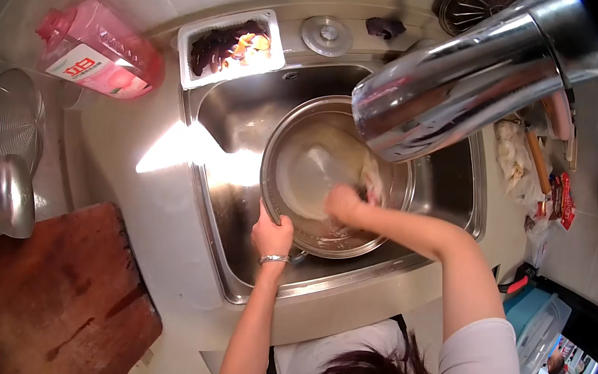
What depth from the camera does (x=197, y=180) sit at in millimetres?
363

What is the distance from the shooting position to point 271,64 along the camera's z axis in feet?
0.976

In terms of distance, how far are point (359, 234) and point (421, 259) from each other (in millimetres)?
167

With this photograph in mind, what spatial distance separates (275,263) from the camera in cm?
36.6

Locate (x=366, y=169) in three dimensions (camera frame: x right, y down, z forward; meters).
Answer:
(0.166, -0.044, 0.560)

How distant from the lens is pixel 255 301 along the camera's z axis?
32.7 centimetres

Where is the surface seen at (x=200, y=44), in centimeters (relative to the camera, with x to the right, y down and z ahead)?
(-14.6, -22.3, 28.7)

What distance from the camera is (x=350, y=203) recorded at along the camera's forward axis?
473 millimetres

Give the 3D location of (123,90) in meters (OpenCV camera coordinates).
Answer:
(-0.262, -0.152, 0.258)

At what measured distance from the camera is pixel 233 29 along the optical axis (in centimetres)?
29.5

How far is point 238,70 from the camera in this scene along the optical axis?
29.7cm

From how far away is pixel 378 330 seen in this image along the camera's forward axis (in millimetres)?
390

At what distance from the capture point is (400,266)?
0.417 metres
